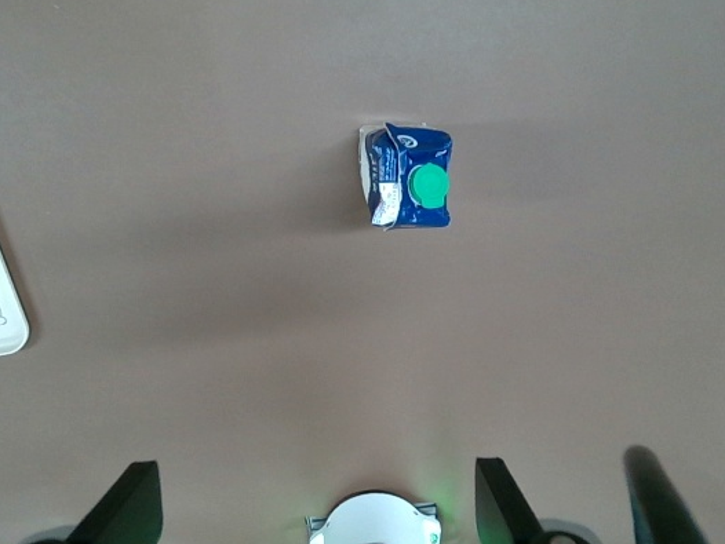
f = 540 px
Measured from the camera, the point at (440, 467) is 74 centimeters away.
As the crow flies, the point at (236, 415) to the point at (36, 356) is 27 centimeters.
The Euclidean distance from the point at (156, 419) to the point at (626, 33) measures 73 centimeters.
The point at (181, 317) appears at a camera distance of 66 centimeters.
Looking through the camera, the point at (236, 415) is about 70 centimeters away.
The 3D distance between the point at (440, 467) and the point at (181, 317) comes to 40 centimeters.
Given the point at (626, 33) and the point at (36, 356), the farther one from the lens is the point at (36, 356).
